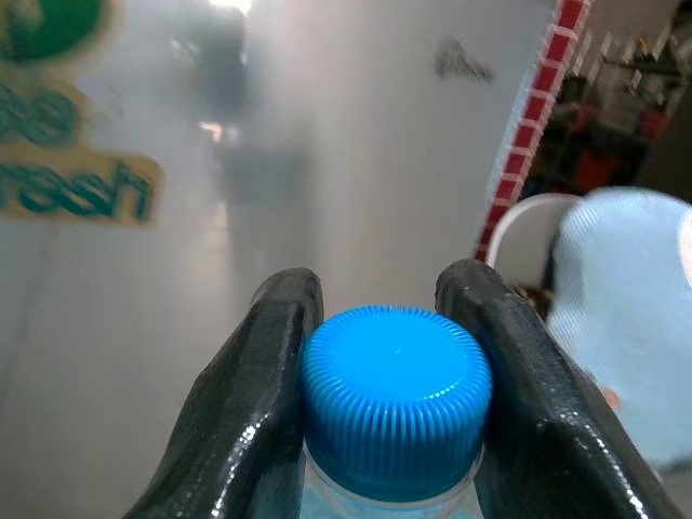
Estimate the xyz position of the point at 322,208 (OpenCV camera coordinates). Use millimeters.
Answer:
(-15, -33, 298)

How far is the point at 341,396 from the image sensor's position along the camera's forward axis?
2.45 inches

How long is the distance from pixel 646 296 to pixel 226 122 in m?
0.748

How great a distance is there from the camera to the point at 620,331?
2.324ft

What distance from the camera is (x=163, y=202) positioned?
0.875ft

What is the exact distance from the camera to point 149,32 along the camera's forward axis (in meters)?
0.226

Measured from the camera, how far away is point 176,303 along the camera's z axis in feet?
0.986

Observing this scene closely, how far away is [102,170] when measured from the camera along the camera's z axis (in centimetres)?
24.9

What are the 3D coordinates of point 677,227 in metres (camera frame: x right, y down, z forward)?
(0.565, -0.049, 0.739)

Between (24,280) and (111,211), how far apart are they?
7.2cm

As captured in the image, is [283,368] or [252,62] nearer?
[283,368]

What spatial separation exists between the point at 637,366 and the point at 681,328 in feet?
0.359

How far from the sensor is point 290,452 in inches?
2.44

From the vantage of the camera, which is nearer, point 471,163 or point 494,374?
point 494,374

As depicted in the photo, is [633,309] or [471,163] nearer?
[471,163]

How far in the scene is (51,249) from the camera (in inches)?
10.34

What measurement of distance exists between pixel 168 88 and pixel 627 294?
2.486 ft

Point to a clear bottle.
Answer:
[378,500]
